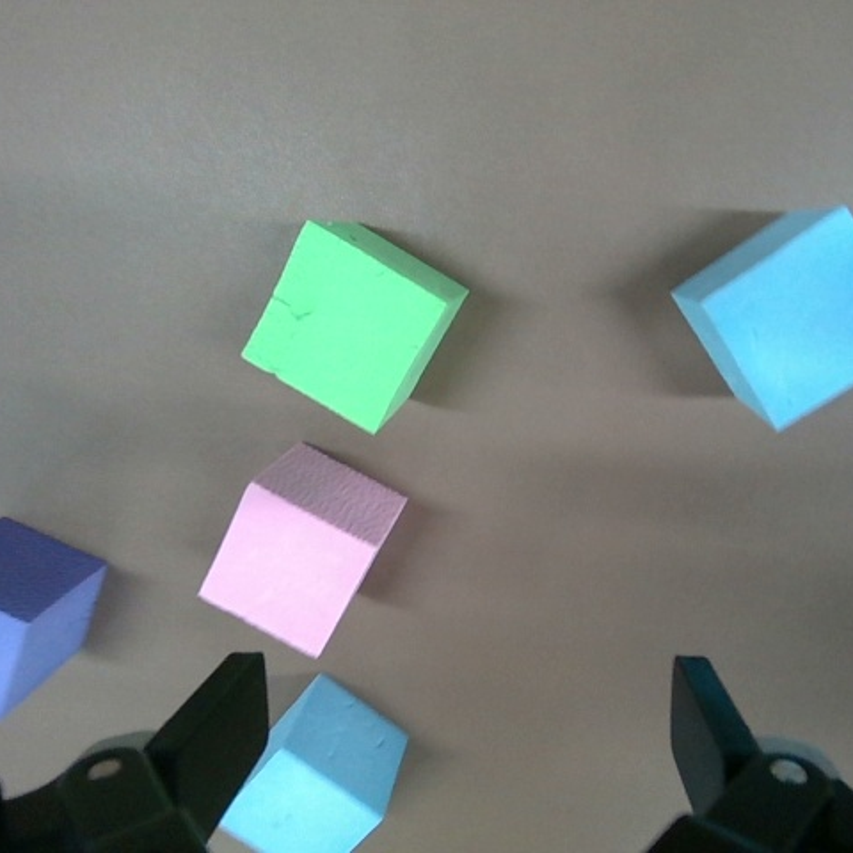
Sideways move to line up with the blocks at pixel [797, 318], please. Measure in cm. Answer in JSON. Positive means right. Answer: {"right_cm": 12}
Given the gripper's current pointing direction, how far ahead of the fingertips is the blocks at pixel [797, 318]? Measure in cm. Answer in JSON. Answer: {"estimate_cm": 10}
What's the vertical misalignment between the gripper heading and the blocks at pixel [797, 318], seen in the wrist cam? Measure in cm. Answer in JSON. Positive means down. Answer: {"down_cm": -10}
